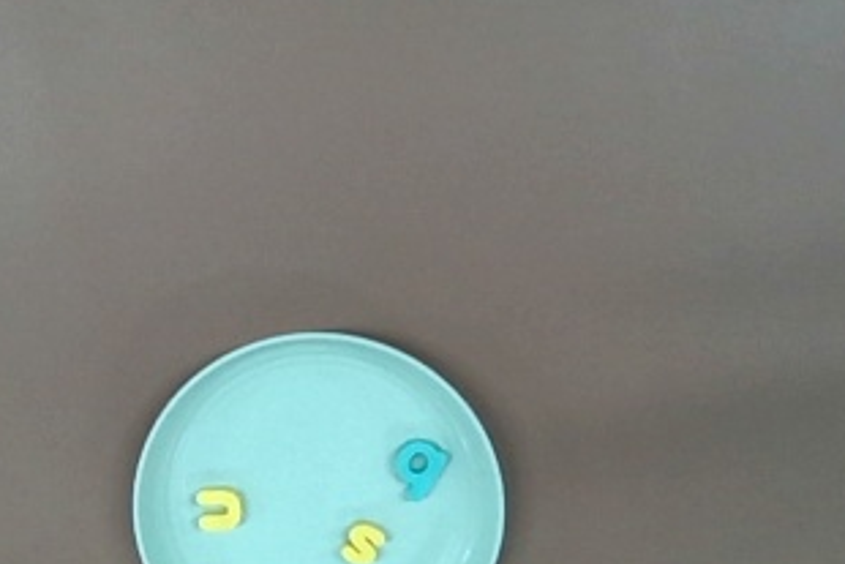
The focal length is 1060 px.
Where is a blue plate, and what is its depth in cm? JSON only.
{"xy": [358, 549], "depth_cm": 58.3}
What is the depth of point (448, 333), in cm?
56.5
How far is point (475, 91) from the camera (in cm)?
54.1
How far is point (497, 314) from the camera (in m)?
0.562
